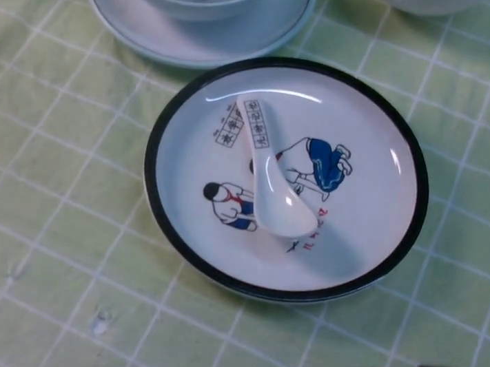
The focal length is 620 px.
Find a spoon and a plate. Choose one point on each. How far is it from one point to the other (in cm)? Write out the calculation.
Spoon: at (287, 218), depth ≈ 40.3 cm
Plate: at (352, 158), depth ≈ 44.3 cm
Offset in the image plane ≈ 7.0 cm
Depth offset = 44.3 - 40.3 = 4.0 cm
Straight-line distance = √(offset in the image plane² + depth offset²) = √(7.0² + 4.0²) = 8.1 cm
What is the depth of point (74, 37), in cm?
49.1
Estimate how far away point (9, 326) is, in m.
0.40
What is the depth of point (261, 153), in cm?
43.4
